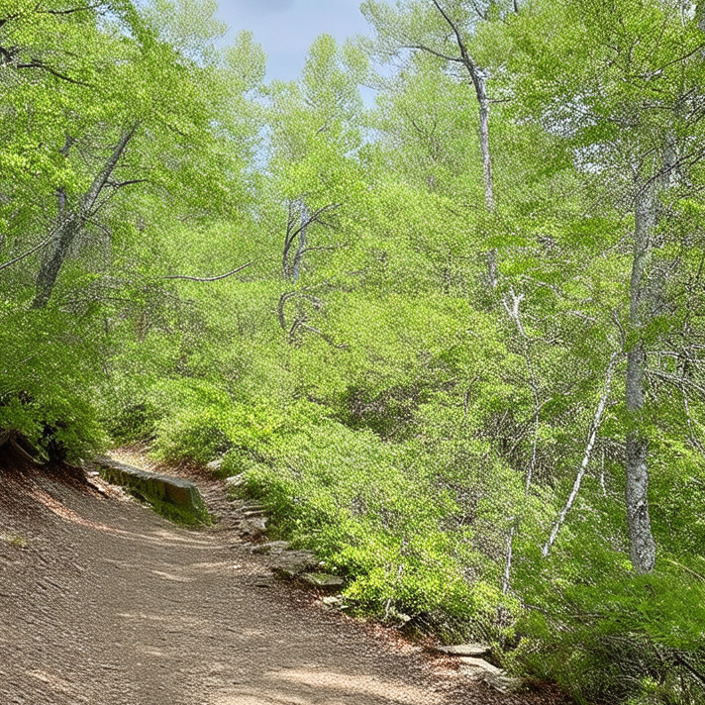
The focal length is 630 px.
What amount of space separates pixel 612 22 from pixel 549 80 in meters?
0.77

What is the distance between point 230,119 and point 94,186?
5570mm

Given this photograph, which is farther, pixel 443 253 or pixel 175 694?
pixel 443 253

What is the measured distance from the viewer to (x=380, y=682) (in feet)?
17.8

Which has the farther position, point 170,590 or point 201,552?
point 201,552

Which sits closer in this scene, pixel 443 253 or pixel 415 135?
pixel 443 253

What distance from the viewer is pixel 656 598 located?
3846mm

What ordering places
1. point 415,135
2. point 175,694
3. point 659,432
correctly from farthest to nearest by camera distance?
point 415,135 → point 659,432 → point 175,694

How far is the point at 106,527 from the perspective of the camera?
27.1ft

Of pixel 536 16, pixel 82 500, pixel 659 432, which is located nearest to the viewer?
pixel 659 432

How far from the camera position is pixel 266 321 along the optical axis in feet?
52.3

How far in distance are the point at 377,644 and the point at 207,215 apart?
844cm

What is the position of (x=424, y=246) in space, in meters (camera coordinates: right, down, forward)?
(1.69, -2.55, 14.77)

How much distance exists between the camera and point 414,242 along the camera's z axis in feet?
48.8

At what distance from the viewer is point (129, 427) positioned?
16.7 metres

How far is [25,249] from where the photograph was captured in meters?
11.5

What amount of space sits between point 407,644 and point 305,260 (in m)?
16.9

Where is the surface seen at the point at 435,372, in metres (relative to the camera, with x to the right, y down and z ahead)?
(1.45, 0.32, 11.26)

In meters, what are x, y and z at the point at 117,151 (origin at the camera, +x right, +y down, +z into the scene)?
(-4.06, -3.47, 10.52)

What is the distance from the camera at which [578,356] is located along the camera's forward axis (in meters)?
7.83

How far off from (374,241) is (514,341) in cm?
621

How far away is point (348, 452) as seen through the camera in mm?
8536

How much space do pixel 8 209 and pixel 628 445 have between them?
7157 mm
